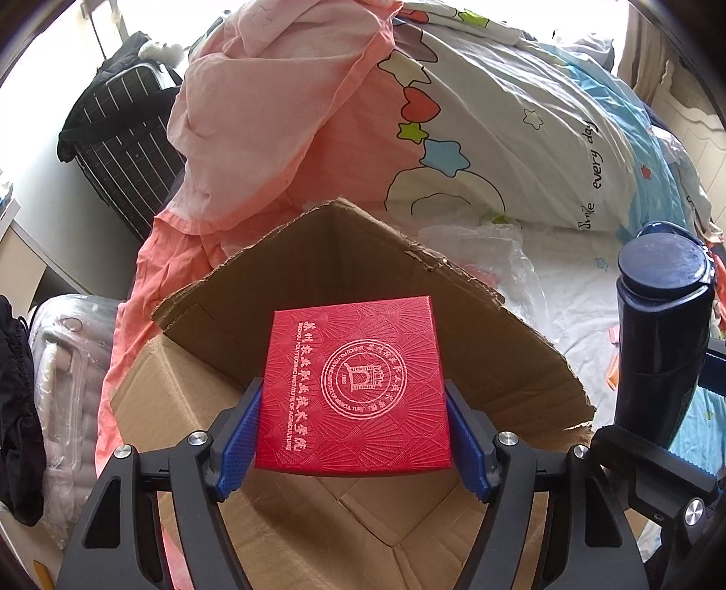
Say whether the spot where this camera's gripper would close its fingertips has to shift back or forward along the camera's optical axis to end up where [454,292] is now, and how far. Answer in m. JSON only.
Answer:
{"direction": "forward", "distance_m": 0.034}

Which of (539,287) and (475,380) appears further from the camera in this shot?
(539,287)

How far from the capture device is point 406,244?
0.171m

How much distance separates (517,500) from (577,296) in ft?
1.303

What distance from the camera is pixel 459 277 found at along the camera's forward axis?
15.6cm

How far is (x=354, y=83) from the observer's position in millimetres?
207

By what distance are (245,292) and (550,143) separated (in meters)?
0.410

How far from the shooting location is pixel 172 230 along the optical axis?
14.18 inches

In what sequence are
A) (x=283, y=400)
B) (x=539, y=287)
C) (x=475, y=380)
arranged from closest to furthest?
(x=283, y=400) → (x=475, y=380) → (x=539, y=287)

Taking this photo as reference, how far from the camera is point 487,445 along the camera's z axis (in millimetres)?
69

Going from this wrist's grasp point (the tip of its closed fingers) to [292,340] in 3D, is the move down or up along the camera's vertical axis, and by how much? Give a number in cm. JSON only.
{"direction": "up", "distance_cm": 2.3}

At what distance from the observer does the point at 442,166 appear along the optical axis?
0.308m

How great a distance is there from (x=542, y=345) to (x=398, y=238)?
0.110 m

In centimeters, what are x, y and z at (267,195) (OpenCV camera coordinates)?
(-9.0, -12.2, 27.0)

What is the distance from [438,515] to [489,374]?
0.475 feet

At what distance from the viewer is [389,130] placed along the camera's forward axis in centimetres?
26.8

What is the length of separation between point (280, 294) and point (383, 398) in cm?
16.9

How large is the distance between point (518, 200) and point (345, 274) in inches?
11.26

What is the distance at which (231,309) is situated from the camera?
0.659 ft

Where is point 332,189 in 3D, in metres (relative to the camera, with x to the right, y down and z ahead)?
(-0.025, -0.154, 0.334)

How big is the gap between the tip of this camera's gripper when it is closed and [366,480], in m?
0.164

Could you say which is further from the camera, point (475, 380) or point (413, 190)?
point (413, 190)

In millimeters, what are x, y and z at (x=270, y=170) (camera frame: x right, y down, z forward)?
(-85, -145, 255)

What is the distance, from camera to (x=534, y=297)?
291mm

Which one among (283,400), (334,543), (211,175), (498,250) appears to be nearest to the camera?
(283,400)

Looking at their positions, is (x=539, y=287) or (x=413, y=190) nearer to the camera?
(x=539, y=287)

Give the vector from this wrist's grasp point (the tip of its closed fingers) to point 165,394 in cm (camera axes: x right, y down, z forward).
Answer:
(-10.9, 1.4, 0.1)
